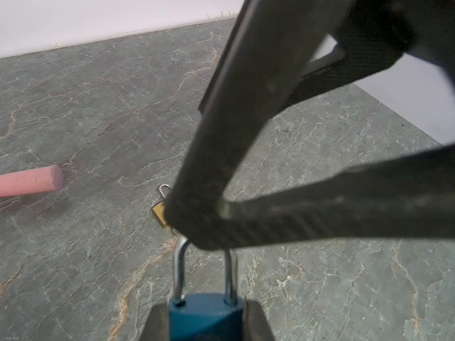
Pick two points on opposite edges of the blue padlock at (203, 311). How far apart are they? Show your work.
Actual span ≈ 2.2 cm
Edges: (169, 311), (242, 312)
Span in pixels = √((242 - 169)² + (312 - 311)²) = 73 px
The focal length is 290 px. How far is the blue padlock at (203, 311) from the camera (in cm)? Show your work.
Depth = focal length · actual span / span in pixels = 290 · 2.2 / 73 = 8.7 cm
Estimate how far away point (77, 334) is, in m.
0.249
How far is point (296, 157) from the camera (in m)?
0.438
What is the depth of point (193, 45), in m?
0.610
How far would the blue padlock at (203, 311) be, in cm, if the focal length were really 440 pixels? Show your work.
Depth = focal length · actual span / span in pixels = 440 · 2.2 / 73 = 13.3 cm
